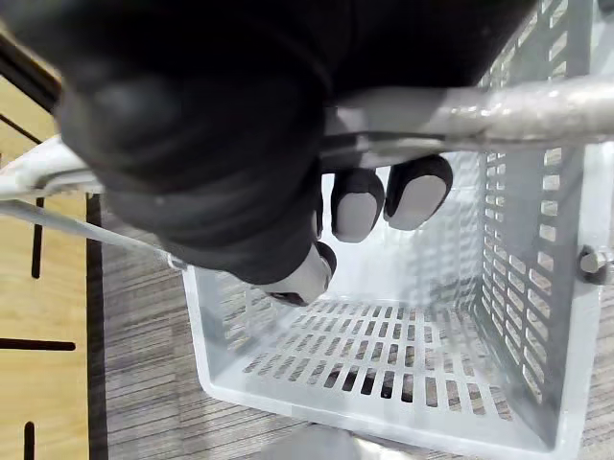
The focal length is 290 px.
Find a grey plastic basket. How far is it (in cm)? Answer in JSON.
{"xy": [367, 361], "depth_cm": 26.9}
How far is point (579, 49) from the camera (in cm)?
12.6
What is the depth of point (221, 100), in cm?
4.4
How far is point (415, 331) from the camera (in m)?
0.309
